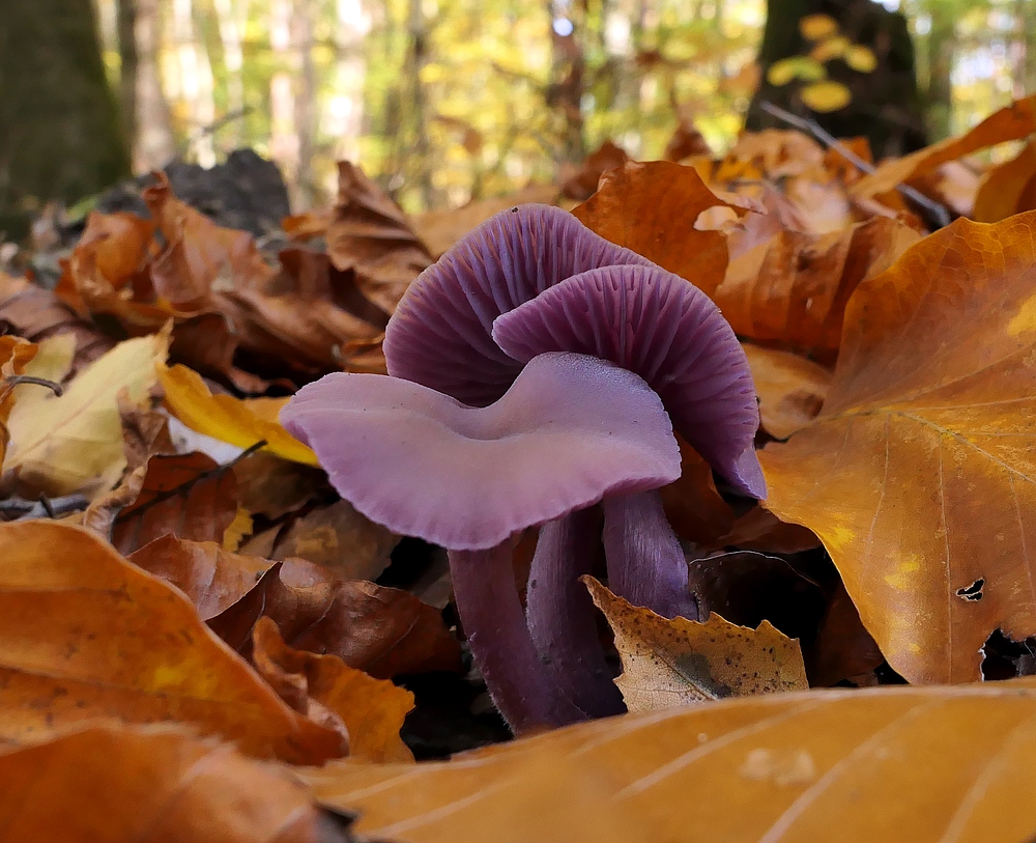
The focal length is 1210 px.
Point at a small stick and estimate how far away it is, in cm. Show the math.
Position in the image: (857, 162)
Opposite edges: (764, 102), (948, 220)
Apparent size = √((948 − 764)² + (220 − 102)²) = 219 px
Real size ≈ 5.1 cm
Distance = focal length × real size ÷ apparent size = 1210 × 5.1 ÷ 219 = 28.2 cm
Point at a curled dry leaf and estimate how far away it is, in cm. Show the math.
Position in the image: (694, 656)
Opposite edges: (615, 642), (804, 675)
Apparent size = √((804 − 615)² + (675 − 642)²) = 192 px
Real size ≈ 2.0 cm
Distance = focal length × real size ÷ apparent size = 1210 × 2.0 ÷ 192 = 12.6 cm
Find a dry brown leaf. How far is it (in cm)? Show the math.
Position in the image: (345, 623)
Opposite edges: (227, 609), (459, 646)
Apparent size = √((459 − 227)² + (646 − 609)²) = 235 px
Real size ≈ 2.9 cm
Distance = focal length × real size ÷ apparent size = 1210 × 2.9 ÷ 235 = 14.9 cm
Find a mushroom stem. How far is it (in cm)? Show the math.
Position in the image: (570, 612)
Opposite edges: (557, 518), (591, 715)
Apparent size = √((591 − 557)² + (715 − 518)²) = 200 px
Real size ≈ 2.4 cm
Distance = focal length × real size ÷ apparent size = 1210 × 2.4 ÷ 200 = 14.5 cm
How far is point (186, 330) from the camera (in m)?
0.225
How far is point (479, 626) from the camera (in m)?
0.133
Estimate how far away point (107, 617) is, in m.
0.120
